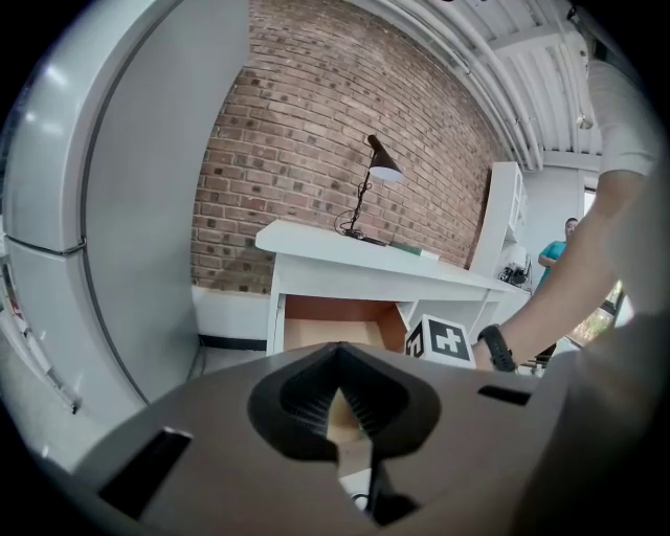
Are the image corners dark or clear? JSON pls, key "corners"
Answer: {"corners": "dark"}
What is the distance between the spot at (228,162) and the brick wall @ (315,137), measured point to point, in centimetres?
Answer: 40.2 centimetres.
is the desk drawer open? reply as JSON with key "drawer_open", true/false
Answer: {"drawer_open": true}
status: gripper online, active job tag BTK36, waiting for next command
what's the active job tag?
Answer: BTK36
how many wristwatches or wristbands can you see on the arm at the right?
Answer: just one
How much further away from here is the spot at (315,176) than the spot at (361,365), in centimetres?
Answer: 59.2 centimetres.
